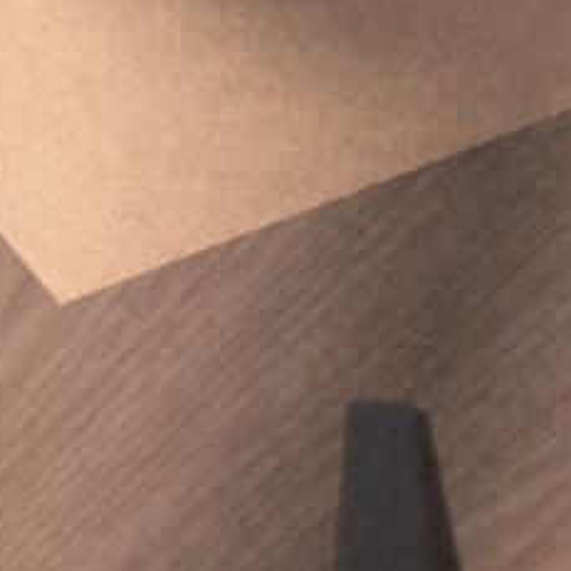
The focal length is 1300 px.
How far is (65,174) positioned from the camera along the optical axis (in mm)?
226

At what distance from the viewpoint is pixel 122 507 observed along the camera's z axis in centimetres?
33.5

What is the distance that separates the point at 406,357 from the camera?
11.81 inches

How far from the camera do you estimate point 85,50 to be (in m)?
0.208

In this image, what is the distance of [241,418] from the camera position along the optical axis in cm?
31.3

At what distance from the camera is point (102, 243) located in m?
0.238

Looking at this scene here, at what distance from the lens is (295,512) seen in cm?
34.0

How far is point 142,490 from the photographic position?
33.1cm

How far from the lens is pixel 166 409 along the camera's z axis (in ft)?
1.013
